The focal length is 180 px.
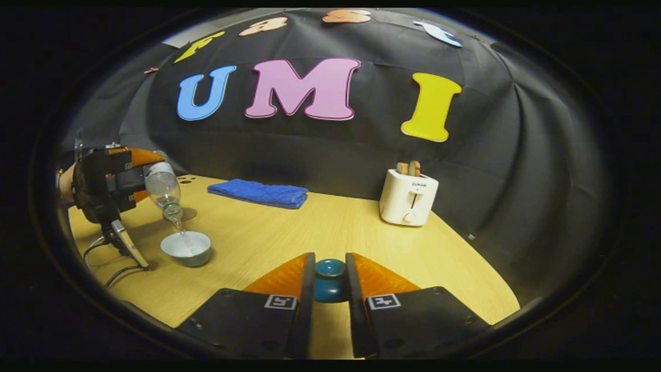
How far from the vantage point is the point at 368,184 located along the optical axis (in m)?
0.591

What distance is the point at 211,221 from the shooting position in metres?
0.322

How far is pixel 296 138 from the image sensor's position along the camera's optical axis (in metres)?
0.550

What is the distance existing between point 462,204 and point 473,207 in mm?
80

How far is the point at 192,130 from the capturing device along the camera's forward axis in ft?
1.816

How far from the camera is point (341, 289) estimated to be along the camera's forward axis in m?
0.102

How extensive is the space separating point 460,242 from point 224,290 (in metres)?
0.499

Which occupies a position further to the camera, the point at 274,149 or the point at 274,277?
the point at 274,149

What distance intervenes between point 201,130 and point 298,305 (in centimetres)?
81.9

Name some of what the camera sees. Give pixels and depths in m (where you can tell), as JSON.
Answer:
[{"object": "water bottle", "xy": [162, 191]}, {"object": "coaster", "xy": [189, 213], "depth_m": 0.325}, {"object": "blue towel", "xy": [259, 193], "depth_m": 0.511}, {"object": "toaster", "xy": [408, 200], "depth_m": 0.386}, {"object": "teacup lid", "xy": [329, 280], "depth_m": 0.110}]

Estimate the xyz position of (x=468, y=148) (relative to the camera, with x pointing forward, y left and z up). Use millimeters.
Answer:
(464, -512, 174)

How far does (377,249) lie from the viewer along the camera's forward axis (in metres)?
0.304

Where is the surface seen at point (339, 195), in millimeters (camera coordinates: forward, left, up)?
(622, -34, -37)

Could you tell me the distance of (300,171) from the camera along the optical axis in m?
0.599

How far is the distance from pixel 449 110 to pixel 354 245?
1.883 feet

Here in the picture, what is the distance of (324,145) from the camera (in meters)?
0.551

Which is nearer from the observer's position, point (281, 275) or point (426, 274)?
point (281, 275)

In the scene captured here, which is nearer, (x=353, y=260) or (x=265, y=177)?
(x=353, y=260)
